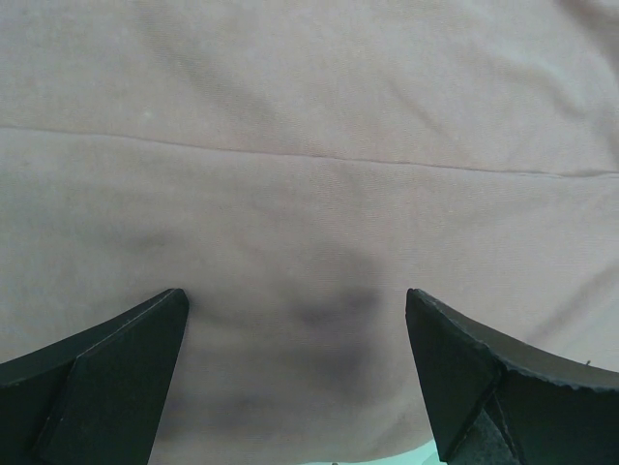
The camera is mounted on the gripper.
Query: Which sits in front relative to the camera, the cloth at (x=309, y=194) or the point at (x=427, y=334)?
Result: the point at (x=427, y=334)
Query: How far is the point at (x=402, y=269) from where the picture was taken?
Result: 175 mm
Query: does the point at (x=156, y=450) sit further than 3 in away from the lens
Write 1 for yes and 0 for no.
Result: 1
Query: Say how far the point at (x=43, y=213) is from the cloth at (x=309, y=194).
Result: 104 mm
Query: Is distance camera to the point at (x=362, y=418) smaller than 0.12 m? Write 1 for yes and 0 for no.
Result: 0
